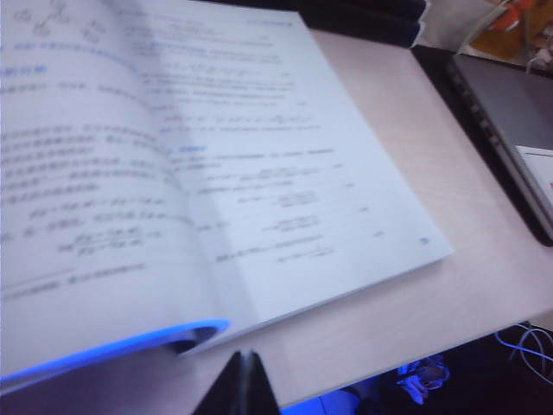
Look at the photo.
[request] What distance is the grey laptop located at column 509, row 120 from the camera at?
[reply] That's 0.400 m.
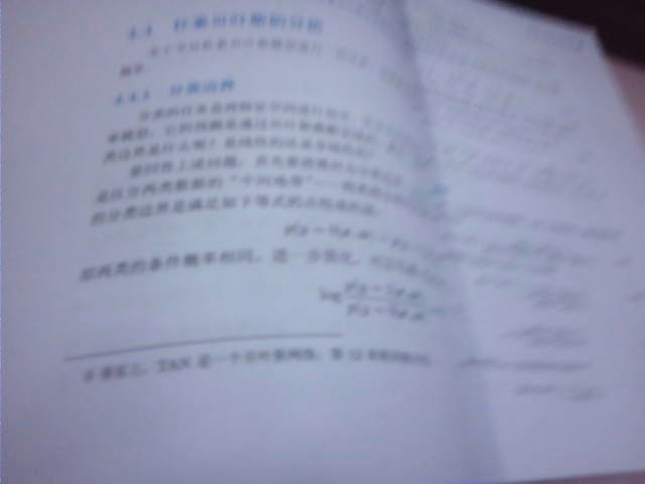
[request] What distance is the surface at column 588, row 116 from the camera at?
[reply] That's 0.271 m.
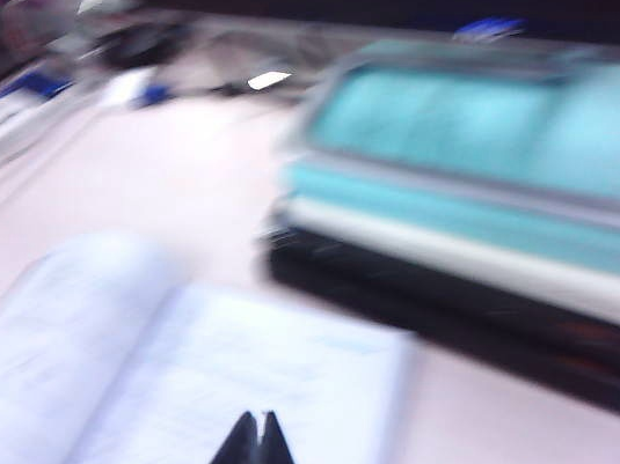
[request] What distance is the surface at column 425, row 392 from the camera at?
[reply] That's 0.352 m.
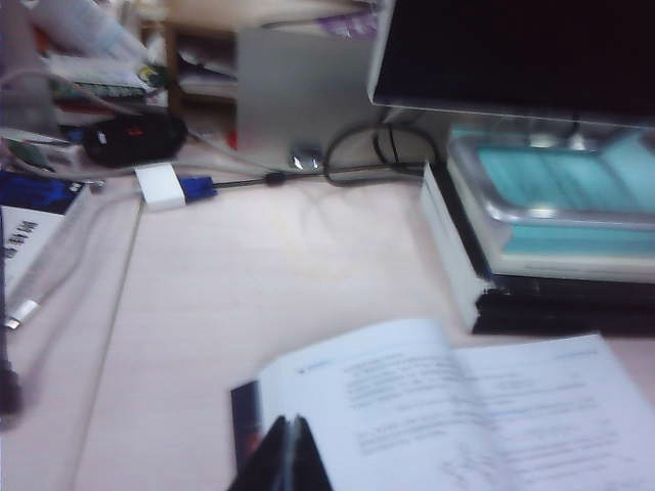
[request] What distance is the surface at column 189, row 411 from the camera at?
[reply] That's 0.348 m.
